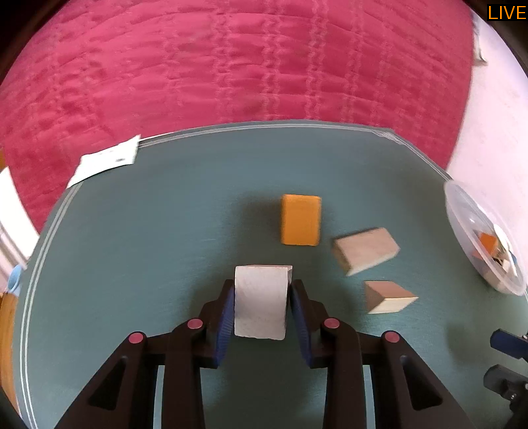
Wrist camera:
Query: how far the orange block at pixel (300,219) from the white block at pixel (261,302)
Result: ~8.2 cm
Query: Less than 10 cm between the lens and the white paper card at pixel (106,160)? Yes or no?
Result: no
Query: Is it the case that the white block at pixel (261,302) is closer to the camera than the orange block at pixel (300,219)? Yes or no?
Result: yes
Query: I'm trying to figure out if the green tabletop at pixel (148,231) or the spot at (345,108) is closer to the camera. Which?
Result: the green tabletop at pixel (148,231)
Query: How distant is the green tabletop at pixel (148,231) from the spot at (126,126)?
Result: ~32.1 cm
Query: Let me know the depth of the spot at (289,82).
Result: ~34.9 cm
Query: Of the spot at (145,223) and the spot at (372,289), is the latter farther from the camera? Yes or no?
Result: no
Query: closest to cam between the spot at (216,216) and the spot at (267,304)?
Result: the spot at (267,304)
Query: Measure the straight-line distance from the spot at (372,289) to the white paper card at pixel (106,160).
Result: ~42.8 cm
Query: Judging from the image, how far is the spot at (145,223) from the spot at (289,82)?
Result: ~39.3 cm
